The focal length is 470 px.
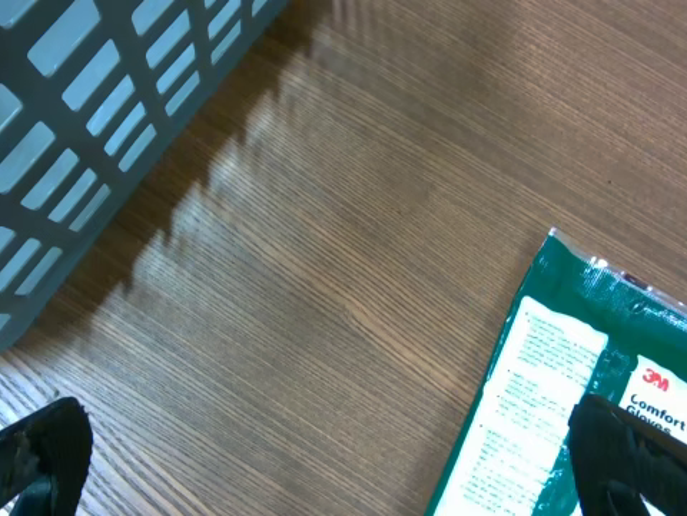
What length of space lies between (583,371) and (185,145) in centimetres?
26.9

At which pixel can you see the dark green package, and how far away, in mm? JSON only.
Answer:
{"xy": [561, 360], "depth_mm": 263}

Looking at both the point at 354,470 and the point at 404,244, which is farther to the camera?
the point at 404,244

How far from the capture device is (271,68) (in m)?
0.301

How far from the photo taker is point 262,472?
0.249 m

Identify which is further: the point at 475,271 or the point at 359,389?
the point at 475,271

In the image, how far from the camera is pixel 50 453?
7.6 cm

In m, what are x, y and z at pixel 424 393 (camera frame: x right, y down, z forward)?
(0.046, 0.077, 0.265)

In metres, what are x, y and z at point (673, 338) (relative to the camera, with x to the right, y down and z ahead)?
(0.195, 0.048, 0.276)

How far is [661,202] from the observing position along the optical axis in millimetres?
305

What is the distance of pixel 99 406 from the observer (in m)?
0.248

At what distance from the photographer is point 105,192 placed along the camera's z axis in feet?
0.768

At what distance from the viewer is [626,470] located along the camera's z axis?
0.252 feet

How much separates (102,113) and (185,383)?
0.476 feet

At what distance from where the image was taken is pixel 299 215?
0.923 feet

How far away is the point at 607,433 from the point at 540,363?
193 millimetres

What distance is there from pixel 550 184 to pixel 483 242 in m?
0.062

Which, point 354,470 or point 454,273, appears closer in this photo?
point 354,470
